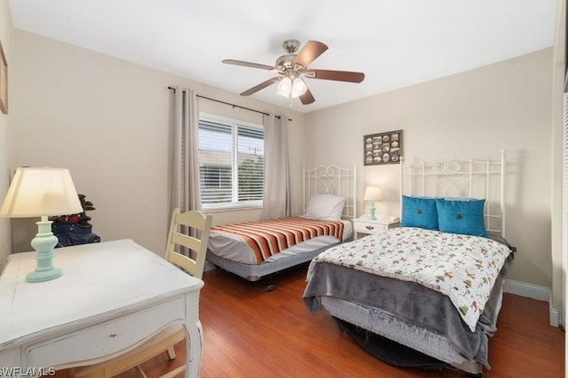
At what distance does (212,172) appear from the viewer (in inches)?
138

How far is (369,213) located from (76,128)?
146 inches

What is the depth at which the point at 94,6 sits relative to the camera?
1.91 m

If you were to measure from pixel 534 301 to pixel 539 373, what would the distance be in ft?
4.33

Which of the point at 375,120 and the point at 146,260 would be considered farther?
the point at 375,120

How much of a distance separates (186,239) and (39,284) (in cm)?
68

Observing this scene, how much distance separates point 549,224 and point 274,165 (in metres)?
3.28

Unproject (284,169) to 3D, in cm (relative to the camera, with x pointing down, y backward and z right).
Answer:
(-32, -419, 1)

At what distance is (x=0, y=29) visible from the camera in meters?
1.57

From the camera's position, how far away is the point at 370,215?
363 cm

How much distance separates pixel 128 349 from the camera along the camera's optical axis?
91 cm

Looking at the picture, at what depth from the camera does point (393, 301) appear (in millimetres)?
1614

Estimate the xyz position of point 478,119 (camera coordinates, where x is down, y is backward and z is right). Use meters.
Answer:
(-0.79, -2.92, 2.21)

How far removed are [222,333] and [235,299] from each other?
0.58 metres

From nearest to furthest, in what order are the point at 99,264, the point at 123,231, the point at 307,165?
the point at 99,264, the point at 123,231, the point at 307,165

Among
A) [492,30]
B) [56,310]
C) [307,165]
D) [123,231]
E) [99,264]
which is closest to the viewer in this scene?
[56,310]

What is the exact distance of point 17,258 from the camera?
1401 millimetres

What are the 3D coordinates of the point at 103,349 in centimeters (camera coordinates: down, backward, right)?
(54, -86, -61)

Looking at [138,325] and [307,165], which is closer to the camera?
[138,325]

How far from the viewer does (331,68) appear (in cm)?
283

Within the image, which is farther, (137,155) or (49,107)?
(137,155)

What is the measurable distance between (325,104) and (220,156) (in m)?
1.96

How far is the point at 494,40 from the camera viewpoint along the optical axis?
236cm
